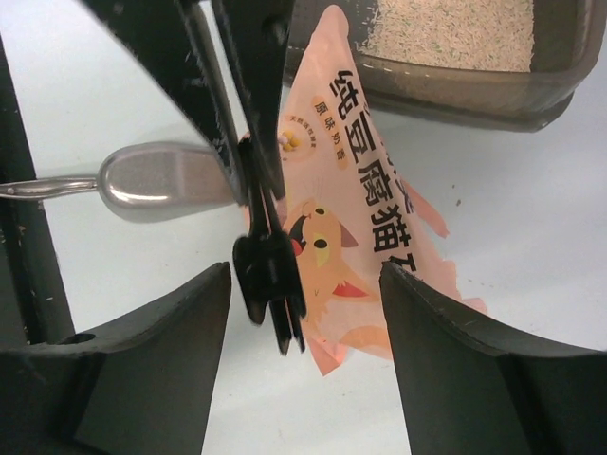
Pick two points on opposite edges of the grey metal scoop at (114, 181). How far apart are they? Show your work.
Physical size: about 6.1 cm
Edge pixels: (110, 156), (120, 217)
Size in the image = sqrt((120 - 110)^2 + (217 - 156)^2) = 62 px
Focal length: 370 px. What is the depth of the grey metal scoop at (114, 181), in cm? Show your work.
Distance from the camera = focal length * physical size / size in the image = 370 * 6.1 / 62 = 36.4 cm
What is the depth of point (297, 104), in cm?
27.0
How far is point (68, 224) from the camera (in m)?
0.372
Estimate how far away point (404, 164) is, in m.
0.420
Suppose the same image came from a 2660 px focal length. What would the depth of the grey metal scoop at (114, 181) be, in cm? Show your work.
Distance from the camera = focal length * physical size / size in the image = 2660 * 6.1 / 62 = 261.7 cm
